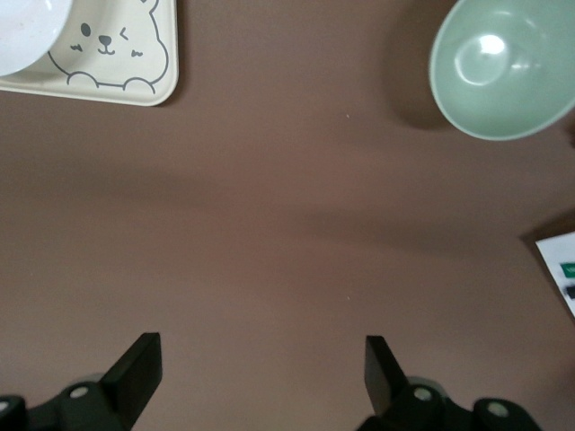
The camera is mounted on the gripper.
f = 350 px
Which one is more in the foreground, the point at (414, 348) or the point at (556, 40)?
point at (556, 40)
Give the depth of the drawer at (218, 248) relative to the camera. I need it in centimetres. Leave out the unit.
no drawer in view
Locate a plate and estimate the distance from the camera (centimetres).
(22, 31), 31.1 centimeters
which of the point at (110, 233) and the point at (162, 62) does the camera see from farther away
point at (110, 233)
